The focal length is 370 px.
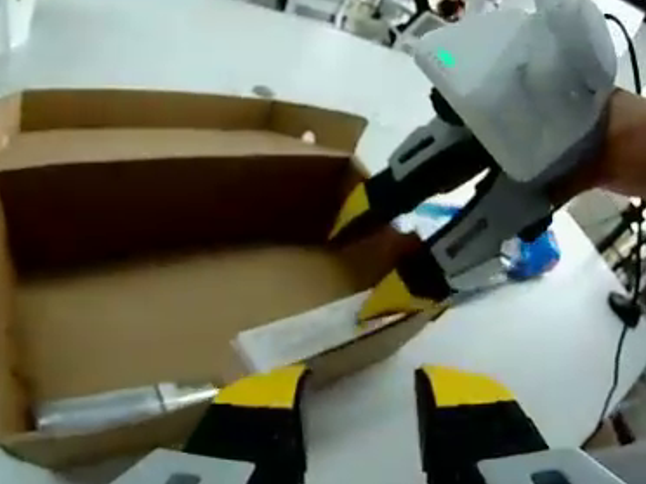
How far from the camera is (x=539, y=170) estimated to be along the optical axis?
12.2cm

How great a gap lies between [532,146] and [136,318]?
0.834ft

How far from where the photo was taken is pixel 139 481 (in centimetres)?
5.6

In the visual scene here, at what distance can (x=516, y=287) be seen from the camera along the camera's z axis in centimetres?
43.3

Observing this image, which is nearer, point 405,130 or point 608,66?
point 608,66

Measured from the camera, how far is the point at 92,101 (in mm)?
290

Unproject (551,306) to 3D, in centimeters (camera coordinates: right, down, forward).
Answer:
(31.3, 9.7, 43.5)

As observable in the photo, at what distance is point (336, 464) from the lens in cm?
21.7

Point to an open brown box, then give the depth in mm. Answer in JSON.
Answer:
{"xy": [61, 167], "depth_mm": 187}

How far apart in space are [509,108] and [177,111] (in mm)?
340

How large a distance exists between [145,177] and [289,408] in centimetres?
19.6

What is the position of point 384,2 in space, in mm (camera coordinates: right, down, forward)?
(617, -2622, 3381)

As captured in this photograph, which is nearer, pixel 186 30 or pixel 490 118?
pixel 490 118

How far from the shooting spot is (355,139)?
32.4 cm

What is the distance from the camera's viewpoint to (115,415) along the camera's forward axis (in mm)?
161

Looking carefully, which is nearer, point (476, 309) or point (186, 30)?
point (476, 309)

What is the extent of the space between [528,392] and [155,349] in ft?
1.127

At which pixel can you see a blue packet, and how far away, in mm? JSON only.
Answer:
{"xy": [537, 254], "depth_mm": 441}

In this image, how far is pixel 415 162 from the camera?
8.12 inches
